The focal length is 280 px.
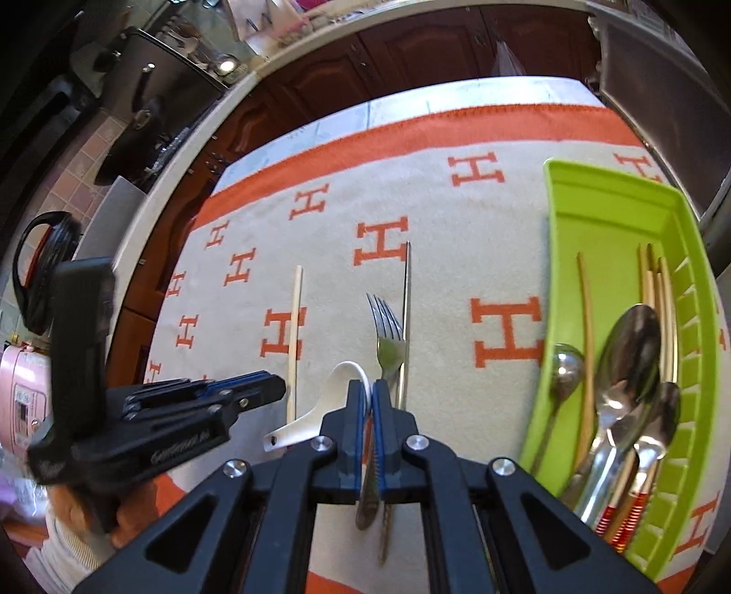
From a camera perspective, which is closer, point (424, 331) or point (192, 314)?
point (424, 331)

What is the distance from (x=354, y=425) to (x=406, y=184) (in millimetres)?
218

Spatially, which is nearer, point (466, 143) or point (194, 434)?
point (194, 434)

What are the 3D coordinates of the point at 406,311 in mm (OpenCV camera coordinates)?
(28, -2, 189)

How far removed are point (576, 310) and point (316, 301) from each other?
0.193m

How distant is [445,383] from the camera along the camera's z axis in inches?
6.35

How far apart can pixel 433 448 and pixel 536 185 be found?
0.214 m

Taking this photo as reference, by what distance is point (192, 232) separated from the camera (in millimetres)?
419

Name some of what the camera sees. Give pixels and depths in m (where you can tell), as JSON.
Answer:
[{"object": "green tray", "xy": [594, 206], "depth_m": 0.137}, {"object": "cloth", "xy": [457, 274], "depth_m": 0.183}, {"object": "white spoon", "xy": [320, 411]}, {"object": "fork", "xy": [389, 338]}, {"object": "thin metal stick", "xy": [406, 314], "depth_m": 0.188}]

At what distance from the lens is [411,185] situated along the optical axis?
231mm

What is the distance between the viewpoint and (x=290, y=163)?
13.53 inches

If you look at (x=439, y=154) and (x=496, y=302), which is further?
(x=439, y=154)

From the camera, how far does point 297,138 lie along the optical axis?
38.3 cm

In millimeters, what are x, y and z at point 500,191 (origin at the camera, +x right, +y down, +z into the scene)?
(108, -100, 191)

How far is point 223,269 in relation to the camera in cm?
31.3

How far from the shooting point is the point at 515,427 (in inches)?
5.26

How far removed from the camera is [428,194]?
0.219m

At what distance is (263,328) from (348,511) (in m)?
0.170
